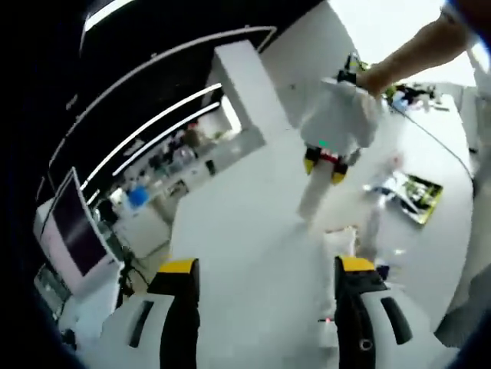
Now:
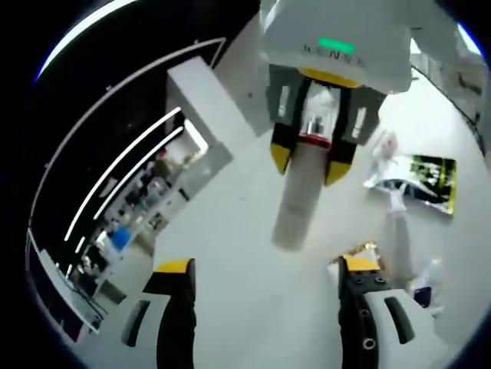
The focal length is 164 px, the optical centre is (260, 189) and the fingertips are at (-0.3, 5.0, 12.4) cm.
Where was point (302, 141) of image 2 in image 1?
[321, 158]
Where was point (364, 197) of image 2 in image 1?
[360, 195]
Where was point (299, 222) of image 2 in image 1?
[313, 205]
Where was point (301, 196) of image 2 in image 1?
[318, 189]
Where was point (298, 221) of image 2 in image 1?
[313, 204]
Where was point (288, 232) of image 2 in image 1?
[306, 210]
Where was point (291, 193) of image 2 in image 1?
[312, 186]
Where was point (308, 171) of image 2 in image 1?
[323, 175]
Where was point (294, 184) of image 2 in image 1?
[314, 181]
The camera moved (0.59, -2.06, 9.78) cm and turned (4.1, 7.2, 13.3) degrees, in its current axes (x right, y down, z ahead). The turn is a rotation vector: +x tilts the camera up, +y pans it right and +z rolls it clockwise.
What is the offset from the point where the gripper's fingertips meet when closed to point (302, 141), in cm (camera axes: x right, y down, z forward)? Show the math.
In image 1: (321, 158)
Lens distortion: too large to triangulate
Depth by eye ≈ 15.3 cm
Right of the camera ≈ 4.1 cm
Down from the camera ≈ -4.7 cm
From the fingertips = (right, down, depth) − fingertips = (4.1, -4.7, 15.3) − (-0.3, 5.0, 12.4) = (4.4, -9.7, 2.9) cm
Between the fingers? no
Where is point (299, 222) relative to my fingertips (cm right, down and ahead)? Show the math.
In image 1: (313, 205)
Lens distortion: too large to triangulate
Depth by eye ≈ 16.3 cm
Right of the camera ≈ 4.0 cm
Down from the camera ≈ 3.4 cm
From the fingertips = (right, down, depth) − fingertips = (4.0, 3.4, 16.3) − (-0.3, 5.0, 12.4) = (4.3, -1.6, 3.9) cm
Between the fingers? no
